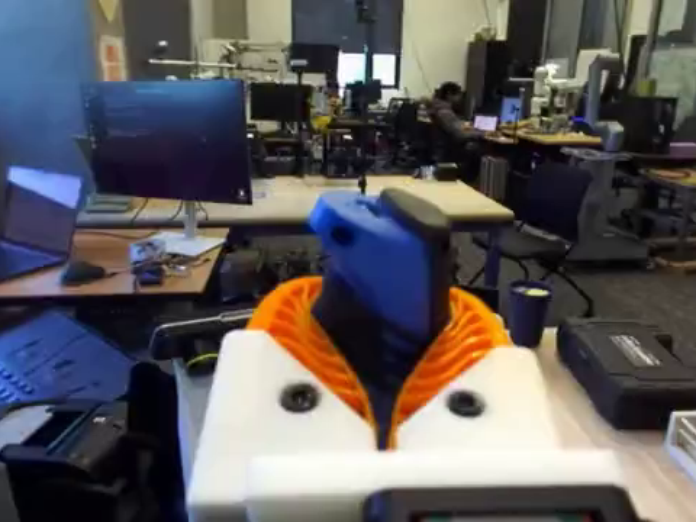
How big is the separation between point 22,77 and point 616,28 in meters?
5.313

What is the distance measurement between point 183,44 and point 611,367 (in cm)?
526.8

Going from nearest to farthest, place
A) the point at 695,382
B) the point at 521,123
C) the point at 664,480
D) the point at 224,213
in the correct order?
the point at 664,480
the point at 695,382
the point at 224,213
the point at 521,123

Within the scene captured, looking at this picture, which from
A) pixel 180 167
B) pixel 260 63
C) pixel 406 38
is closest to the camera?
pixel 180 167

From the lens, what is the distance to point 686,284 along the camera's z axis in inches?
136.16

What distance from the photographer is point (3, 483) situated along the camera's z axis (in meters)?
0.343

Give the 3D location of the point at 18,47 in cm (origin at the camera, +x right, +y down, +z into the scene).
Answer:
(-169.1, -110.1, 279.4)

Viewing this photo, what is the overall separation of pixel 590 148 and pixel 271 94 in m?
2.641

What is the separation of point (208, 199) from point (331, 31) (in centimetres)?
483.9

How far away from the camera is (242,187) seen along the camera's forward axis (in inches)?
58.41

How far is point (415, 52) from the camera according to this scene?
6002 mm

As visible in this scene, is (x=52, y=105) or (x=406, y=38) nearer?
(x=52, y=105)

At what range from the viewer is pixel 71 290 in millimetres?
1201

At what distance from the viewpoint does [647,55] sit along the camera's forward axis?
531.4 cm

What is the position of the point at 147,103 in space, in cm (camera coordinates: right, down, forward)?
(-56.3, -44.3, 151.5)

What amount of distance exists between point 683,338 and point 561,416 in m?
2.515

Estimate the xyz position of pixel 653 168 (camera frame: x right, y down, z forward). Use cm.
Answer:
(254.4, -76.9, 428.7)

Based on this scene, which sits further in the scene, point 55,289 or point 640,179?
point 640,179

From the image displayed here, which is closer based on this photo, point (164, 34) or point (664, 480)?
point (664, 480)

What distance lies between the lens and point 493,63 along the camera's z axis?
5813 millimetres

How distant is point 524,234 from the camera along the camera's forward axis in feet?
8.446

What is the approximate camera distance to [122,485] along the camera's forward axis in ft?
1.086

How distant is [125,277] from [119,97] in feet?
1.911
